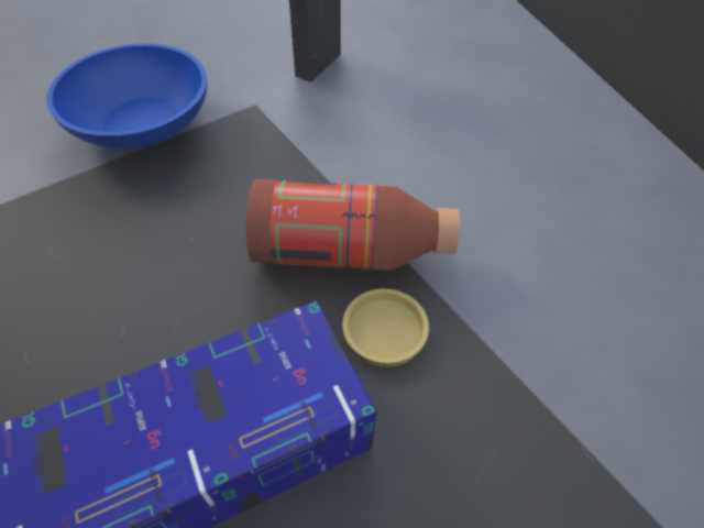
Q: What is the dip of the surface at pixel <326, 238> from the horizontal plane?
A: 59 deg
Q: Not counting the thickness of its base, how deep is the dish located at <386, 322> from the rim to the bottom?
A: 0.3 inches
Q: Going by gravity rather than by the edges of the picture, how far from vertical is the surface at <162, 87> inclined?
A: 53 deg
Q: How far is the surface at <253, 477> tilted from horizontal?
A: 90 deg
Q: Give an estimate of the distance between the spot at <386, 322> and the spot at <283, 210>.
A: 3.8 inches
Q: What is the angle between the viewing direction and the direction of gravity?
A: 38 deg
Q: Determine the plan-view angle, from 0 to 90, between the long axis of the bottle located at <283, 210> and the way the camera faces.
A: 87 deg
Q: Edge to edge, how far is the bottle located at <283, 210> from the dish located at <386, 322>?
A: 0.5 inches
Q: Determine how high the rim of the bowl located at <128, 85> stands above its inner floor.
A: 1.3 inches
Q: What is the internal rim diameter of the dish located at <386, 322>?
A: 1.8 inches
